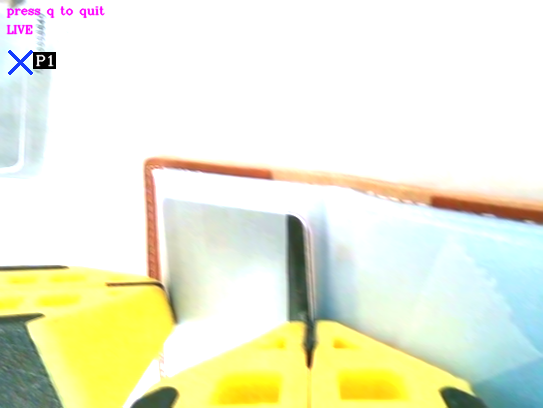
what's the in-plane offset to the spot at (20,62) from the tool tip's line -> 116 millimetres to the left / 48 millimetres up
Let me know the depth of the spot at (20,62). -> 162 millimetres
